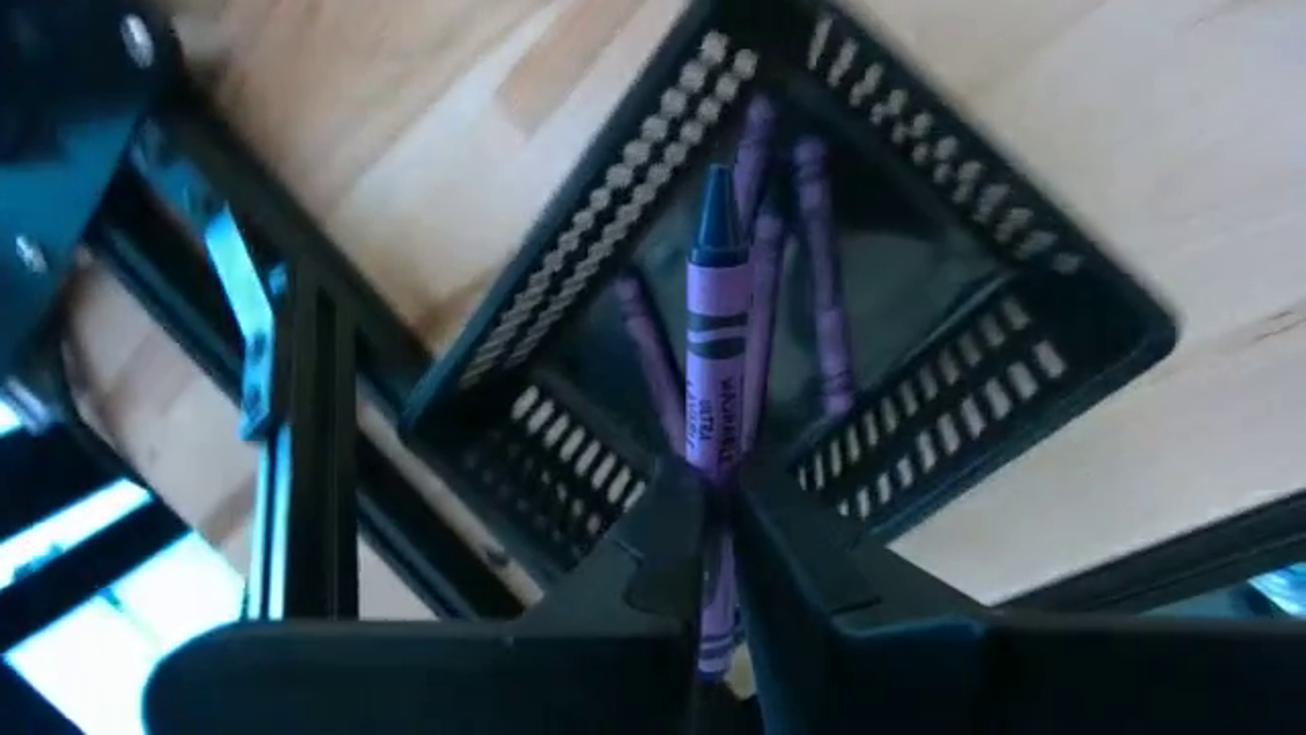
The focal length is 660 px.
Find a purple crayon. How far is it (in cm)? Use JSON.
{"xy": [809, 152], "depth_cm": 16.9}
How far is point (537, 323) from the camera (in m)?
0.193
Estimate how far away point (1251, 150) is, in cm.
15.1
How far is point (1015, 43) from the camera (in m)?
0.156
